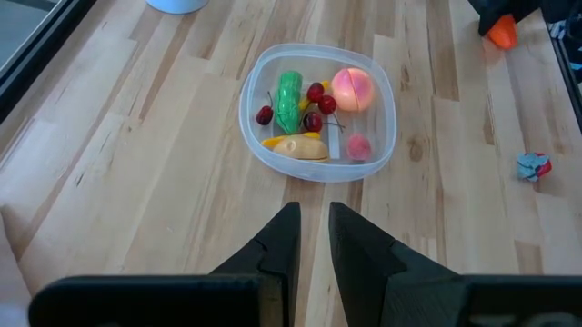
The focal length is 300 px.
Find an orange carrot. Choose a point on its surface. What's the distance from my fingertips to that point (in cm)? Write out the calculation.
Where the fingertips would meet: at (320, 218), depth ≈ 11.0 cm
Orange carrot: at (502, 33), depth ≈ 47.7 cm
Forward = object depth - fingertip depth = 47.7 - 11.0 = 36.7 cm
Right of the fingertips ≈ 33.2 cm
Down from the fingertips ≈ -23.8 cm
Straight-line distance = √(forward² + right² + down²) = √(36.7² + 33.2² + (-23.8)²) = 54.9 cm
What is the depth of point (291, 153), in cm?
30.0
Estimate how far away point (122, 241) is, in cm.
27.9
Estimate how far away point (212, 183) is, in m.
0.316
